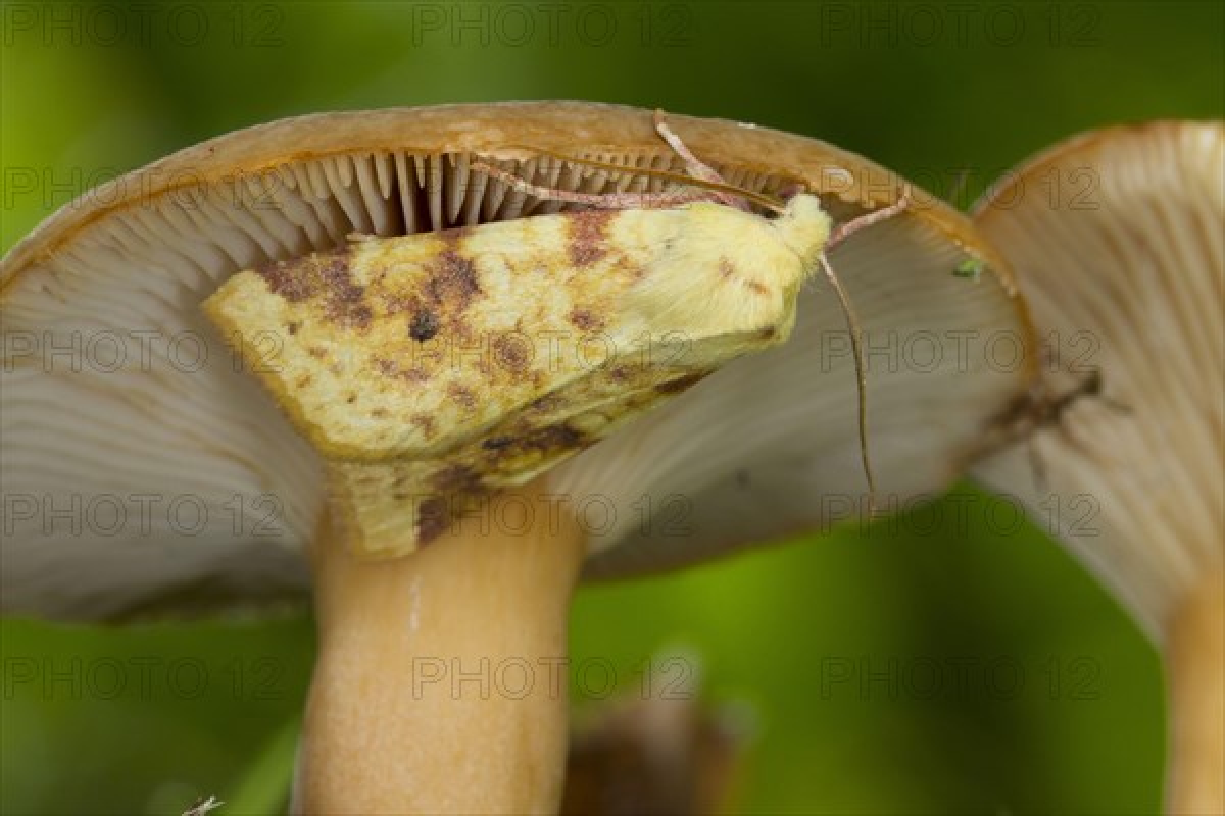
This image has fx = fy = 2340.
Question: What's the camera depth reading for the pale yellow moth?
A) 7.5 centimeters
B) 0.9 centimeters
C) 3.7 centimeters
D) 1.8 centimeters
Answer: A

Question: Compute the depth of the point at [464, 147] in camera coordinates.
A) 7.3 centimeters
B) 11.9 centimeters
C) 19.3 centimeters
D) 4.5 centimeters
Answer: A

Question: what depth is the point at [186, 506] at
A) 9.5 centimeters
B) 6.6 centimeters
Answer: A

